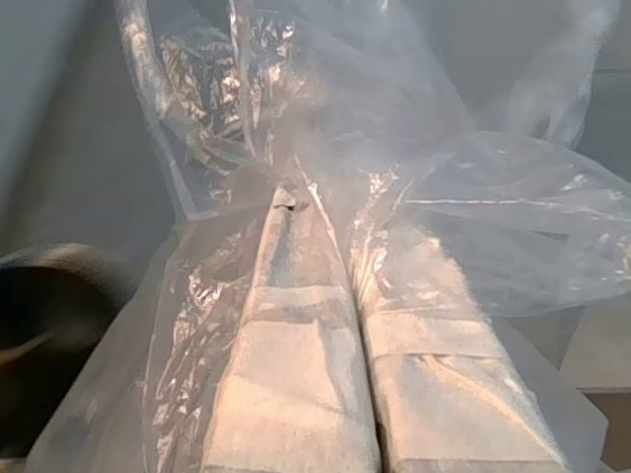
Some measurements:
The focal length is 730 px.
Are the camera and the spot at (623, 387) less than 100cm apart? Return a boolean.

True

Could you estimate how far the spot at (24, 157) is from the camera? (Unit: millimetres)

1088mm.

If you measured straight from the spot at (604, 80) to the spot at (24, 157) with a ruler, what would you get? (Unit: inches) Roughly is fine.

38in.

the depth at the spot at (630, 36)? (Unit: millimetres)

1356mm.

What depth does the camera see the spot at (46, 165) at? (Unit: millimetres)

1097mm.

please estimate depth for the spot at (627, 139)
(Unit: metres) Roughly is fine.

1.16m.

